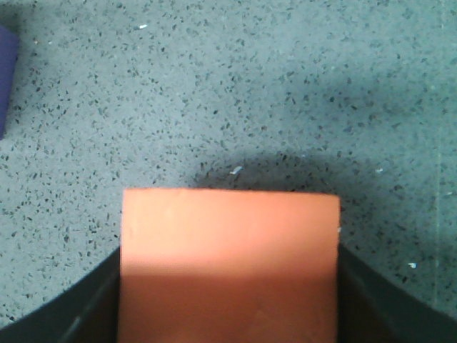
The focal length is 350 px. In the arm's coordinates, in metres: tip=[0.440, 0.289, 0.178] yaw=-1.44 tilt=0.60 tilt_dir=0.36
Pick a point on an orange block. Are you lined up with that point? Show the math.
Orange block: pixel (223, 266)
Spot straight below the gripper: (235, 259)
Offset right in the image ≈ 0.002 m
Offset up in the image ≈ 0.000 m
Image right, in the arm's axes = (cos(yaw), sin(yaw)) = (cos(-1.44), sin(-1.44)) = (0.130, -0.991)
Image up, in the arm's axes = (-sin(yaw), cos(yaw)) = (0.991, 0.130)
Move = offset right × image right + offset up × image up = 0.002 × (0.130, -0.991) + 0.000 × (0.991, 0.130) = (0.000, -0.002) m
New position = tip + move = (0.440, 0.289) + (0.000, -0.002) = (0.440, 0.287) m
Distance to move = √(0.000² + (-0.002)²) = 0.002 m
Lined up (within 0.02 m)? 0.002 < 0.02, so yes
